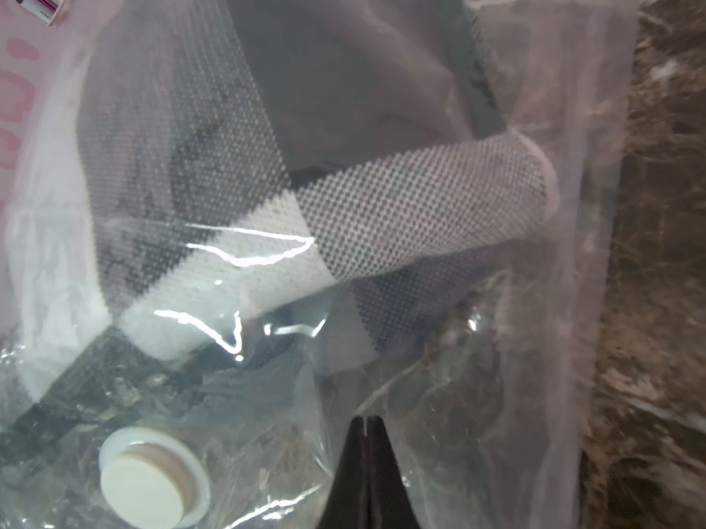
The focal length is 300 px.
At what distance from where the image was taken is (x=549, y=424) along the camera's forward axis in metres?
0.107

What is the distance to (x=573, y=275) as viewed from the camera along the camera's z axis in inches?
4.52

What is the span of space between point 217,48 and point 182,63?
12 millimetres

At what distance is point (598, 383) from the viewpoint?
0.336ft

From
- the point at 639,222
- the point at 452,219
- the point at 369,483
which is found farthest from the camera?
the point at 639,222

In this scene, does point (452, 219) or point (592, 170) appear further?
point (592, 170)

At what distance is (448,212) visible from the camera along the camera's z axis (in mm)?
86

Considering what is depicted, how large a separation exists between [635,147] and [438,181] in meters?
0.097

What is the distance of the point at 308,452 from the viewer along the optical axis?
157 mm

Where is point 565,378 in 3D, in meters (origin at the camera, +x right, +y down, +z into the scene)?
(0.080, 0.040, 0.108)

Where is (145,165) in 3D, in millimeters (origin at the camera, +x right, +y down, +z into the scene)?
(-59, -27, 88)

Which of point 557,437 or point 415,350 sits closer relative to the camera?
point 557,437

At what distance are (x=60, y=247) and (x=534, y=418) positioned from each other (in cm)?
17.3

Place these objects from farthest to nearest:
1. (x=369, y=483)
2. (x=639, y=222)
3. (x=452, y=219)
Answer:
(x=639, y=222)
(x=452, y=219)
(x=369, y=483)

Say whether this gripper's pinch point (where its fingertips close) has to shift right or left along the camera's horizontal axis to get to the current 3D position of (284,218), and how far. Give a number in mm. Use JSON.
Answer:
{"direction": "left", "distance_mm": 22}

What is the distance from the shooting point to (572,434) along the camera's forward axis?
103 millimetres

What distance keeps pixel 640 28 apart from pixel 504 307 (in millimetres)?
129

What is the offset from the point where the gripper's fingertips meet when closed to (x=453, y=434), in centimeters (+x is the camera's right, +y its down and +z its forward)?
(3.8, 1.6, 2.8)

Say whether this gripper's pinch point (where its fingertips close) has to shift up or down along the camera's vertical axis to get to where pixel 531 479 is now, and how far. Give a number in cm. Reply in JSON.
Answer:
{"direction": "down", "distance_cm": 2.3}

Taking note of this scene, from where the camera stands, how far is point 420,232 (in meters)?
0.086

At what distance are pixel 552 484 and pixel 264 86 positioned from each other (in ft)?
0.501

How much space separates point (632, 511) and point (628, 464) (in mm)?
12

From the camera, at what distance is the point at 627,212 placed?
4.35 inches

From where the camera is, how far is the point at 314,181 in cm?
7.8

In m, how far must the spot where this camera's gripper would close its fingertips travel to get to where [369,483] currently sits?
0.028

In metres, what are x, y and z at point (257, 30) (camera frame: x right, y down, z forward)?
(-0.026, -0.061, 0.084)
